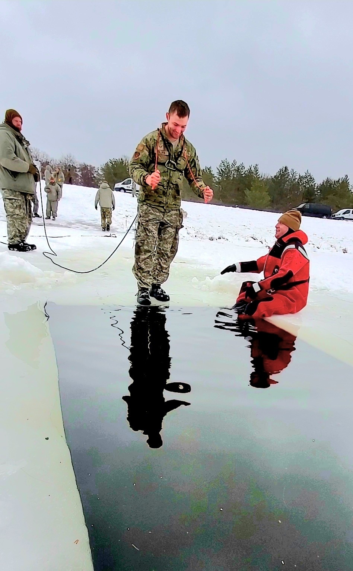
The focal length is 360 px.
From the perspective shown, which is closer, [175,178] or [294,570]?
[294,570]

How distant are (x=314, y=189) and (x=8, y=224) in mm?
38044

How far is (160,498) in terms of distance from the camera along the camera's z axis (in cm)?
114

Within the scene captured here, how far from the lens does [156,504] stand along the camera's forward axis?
43.8 inches

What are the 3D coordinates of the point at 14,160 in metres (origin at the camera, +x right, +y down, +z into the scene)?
(-2.32, -1.79, 5.20)

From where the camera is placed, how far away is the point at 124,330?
2719 mm

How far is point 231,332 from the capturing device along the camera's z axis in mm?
2879

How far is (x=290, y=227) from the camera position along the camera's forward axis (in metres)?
3.59

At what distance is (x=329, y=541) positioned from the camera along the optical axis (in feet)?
3.42

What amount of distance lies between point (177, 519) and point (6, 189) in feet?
17.6

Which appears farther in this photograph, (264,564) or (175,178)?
(175,178)

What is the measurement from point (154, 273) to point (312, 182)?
39.3m

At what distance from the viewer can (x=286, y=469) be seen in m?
1.31

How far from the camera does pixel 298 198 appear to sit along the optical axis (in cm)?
3822

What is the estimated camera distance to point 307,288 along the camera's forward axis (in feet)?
11.7

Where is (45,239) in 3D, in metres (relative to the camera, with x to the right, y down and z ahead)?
(-2.57, -0.91, 7.11)

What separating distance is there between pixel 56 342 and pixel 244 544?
1.71m

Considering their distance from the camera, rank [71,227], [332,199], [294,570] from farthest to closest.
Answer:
[332,199], [71,227], [294,570]

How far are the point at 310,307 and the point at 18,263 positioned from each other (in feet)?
10.4

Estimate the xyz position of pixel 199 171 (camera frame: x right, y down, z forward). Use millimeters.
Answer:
(250, -1247, 3965)

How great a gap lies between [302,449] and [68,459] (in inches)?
34.8

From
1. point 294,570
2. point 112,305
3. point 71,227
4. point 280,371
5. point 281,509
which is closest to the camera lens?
point 294,570

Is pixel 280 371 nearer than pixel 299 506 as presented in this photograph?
No
